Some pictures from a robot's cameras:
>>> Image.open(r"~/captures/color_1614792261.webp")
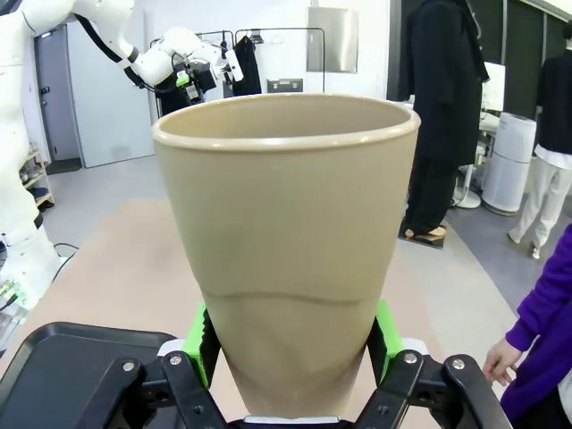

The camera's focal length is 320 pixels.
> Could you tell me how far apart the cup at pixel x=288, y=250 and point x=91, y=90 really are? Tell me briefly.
It comes to 14.3 feet.
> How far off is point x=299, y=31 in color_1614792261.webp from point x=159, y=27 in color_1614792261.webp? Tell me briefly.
Around 5.4 feet, point to point.
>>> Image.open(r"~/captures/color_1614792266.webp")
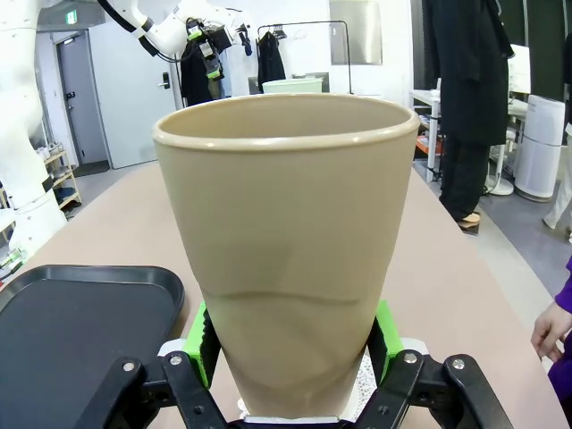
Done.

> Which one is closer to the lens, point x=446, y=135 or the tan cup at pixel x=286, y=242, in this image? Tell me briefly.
It's the tan cup at pixel x=286, y=242.
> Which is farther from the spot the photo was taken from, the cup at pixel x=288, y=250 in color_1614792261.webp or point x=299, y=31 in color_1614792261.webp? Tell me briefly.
That would be point x=299, y=31 in color_1614792261.webp.
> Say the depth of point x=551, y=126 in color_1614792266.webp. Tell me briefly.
About 6.0 feet from the camera.
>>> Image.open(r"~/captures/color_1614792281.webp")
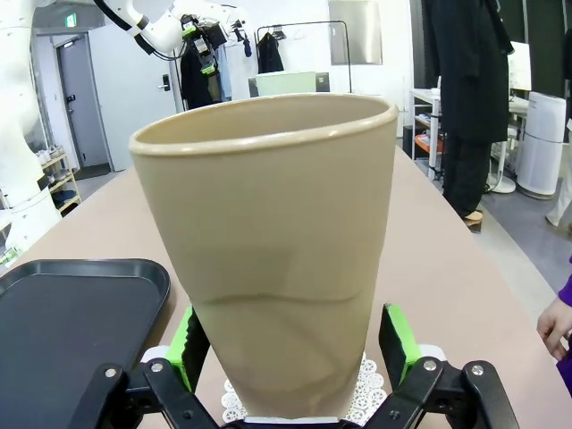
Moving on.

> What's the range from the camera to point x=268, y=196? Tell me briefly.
Its depth is about 0.2 feet.
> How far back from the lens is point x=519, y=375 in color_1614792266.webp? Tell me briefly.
0.6 feet, roughly.
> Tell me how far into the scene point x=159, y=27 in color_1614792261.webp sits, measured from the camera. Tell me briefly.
About 10.2 feet.
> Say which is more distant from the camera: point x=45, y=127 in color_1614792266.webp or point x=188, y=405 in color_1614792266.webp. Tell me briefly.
It would be point x=45, y=127 in color_1614792266.webp.
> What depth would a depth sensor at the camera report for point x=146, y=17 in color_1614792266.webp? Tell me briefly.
Depth: 2.1 feet.
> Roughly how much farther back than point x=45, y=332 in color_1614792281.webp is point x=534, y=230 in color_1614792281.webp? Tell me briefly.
5.1 feet behind.
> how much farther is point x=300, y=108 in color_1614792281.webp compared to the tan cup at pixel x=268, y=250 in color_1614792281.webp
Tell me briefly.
About 0.2 feet.
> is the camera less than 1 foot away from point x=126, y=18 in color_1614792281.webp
no
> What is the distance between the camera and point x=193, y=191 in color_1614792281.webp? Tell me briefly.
Close to 0.2 feet.
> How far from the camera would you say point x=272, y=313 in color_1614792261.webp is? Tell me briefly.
0.3 feet or so.
